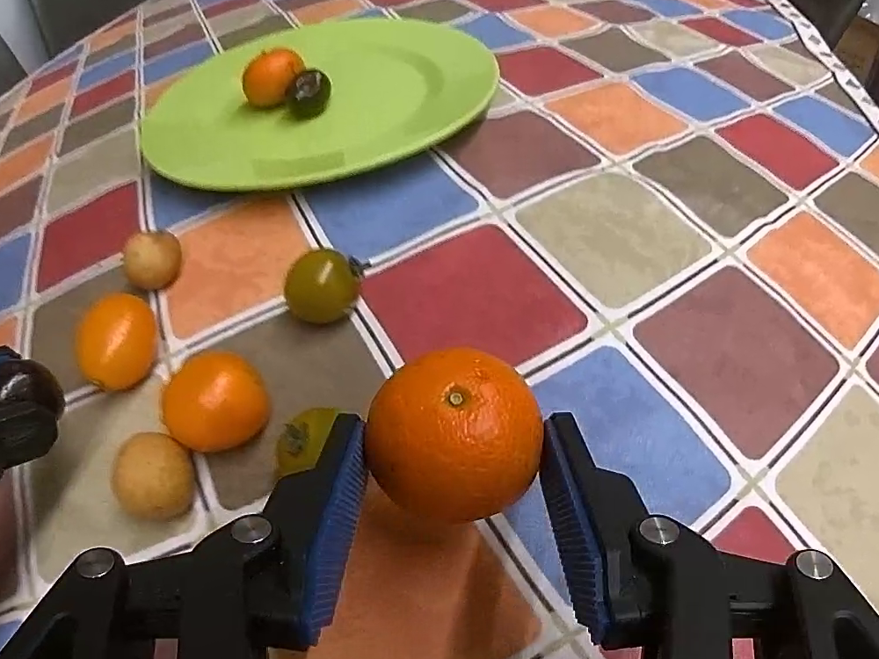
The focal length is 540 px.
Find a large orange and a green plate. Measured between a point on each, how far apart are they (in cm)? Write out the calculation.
Large orange: at (453, 443), depth ≈ 10.3 cm
Green plate: at (409, 82), depth ≈ 32.4 cm
Gap in the image plane ≈ 15.9 cm
Depth gap = 32.4 - 10.3 = 22.1 cm
Distance = √(gap in the image plane² + depth gap²) = √(15.9² + 22.1²) = 27.2 cm
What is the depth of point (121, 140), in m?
0.315
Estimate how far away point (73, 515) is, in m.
0.140
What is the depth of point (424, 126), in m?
0.261
